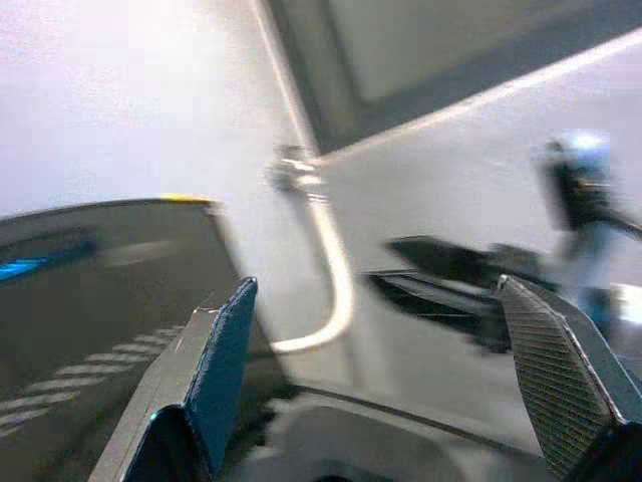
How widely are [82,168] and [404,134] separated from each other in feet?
1.700

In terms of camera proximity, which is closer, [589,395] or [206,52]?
[589,395]

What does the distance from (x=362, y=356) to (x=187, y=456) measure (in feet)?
2.706

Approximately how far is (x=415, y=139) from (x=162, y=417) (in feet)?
2.343

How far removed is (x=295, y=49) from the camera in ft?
2.692

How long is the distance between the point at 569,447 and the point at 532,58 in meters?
0.638

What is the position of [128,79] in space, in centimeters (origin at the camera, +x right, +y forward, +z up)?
(-29.5, 61.5, 24.2)

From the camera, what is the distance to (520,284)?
98 millimetres

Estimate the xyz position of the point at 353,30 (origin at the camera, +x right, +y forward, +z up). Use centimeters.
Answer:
(5.8, 75.9, 39.1)

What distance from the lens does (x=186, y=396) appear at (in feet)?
0.224

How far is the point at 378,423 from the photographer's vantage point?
0.424 m

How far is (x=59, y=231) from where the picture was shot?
372 mm

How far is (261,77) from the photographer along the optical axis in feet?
2.633

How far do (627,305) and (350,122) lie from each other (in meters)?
0.639

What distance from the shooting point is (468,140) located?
2.155 feet

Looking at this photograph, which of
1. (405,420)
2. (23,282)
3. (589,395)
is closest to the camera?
(589,395)

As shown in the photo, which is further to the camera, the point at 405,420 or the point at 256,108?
the point at 256,108

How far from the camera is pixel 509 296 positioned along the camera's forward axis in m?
0.103

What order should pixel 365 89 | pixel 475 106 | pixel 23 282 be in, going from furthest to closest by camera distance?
pixel 365 89 → pixel 475 106 → pixel 23 282

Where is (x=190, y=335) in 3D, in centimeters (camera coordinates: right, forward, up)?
(-2.7, 8.1, -1.9)

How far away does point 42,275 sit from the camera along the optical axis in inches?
14.05

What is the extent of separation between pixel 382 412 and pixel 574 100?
1.587ft

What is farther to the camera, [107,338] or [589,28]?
[589,28]
